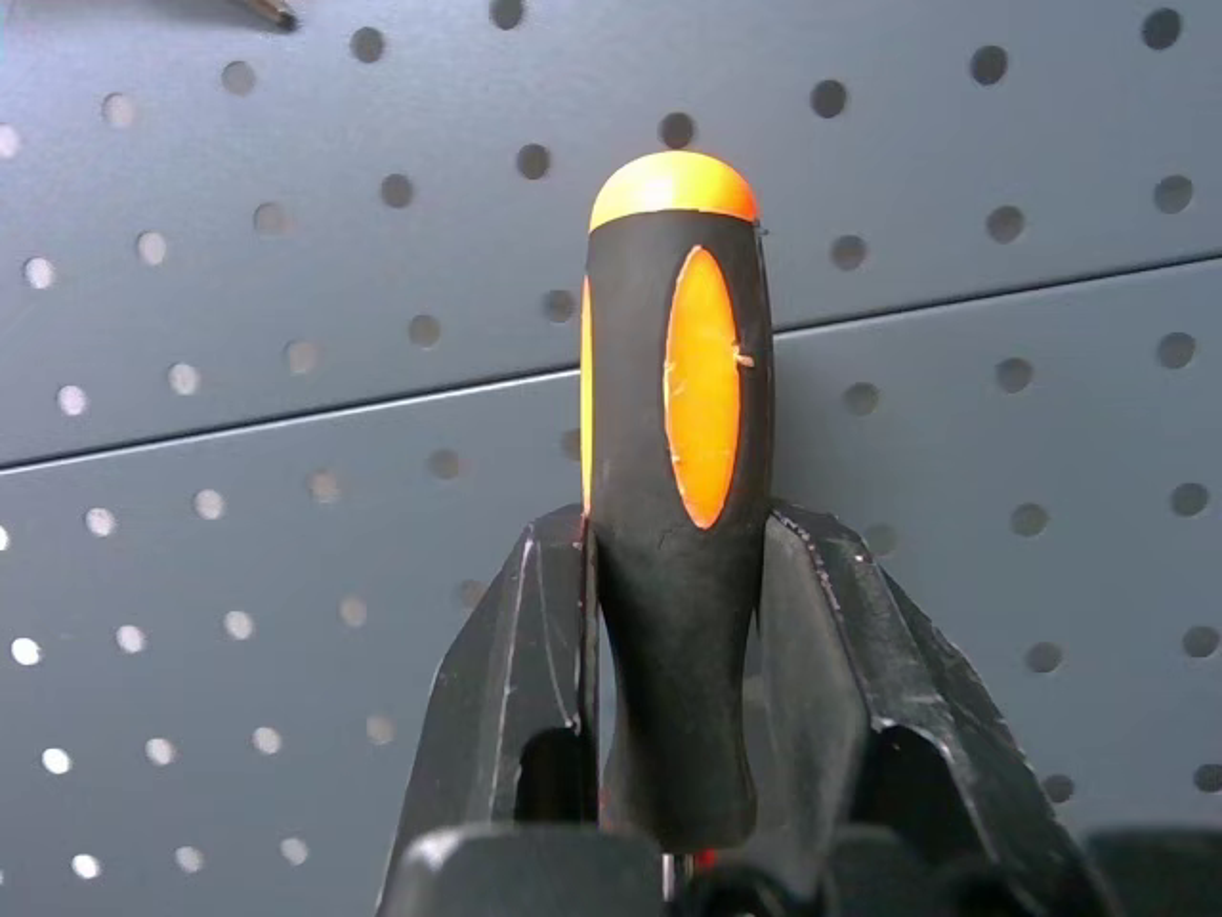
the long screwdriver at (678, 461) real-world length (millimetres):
84
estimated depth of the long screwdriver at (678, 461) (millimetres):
86
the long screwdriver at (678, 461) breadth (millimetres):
22
